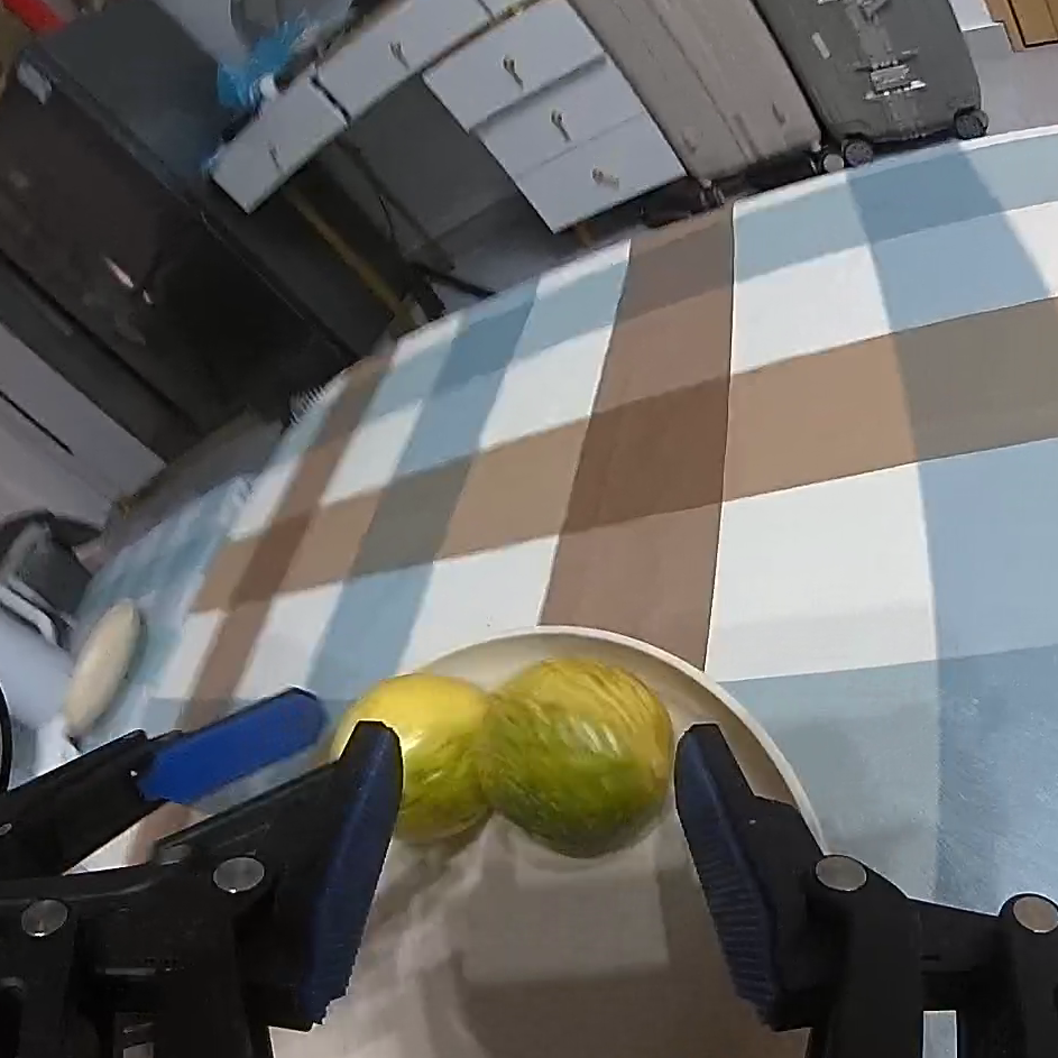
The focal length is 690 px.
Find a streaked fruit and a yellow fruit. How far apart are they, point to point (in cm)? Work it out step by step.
Streaked fruit: pixel (576, 754), depth ~ 15.3 cm
Yellow fruit: pixel (433, 754), depth ~ 18.1 cm
Difference across the image ~ 3.8 cm
Depth difference = 18.1 - 15.3 = 2.8 cm
Straight-line distance = sqrt(difference across the image**2 + depth difference**2) = sqrt(3.8**2 + 2.8**2) = 4.7 cm
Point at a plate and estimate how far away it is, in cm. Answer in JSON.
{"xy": [753, 743], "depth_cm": 14.1}
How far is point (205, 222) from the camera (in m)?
1.611
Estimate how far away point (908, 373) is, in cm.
20.2
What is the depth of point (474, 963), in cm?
17.5
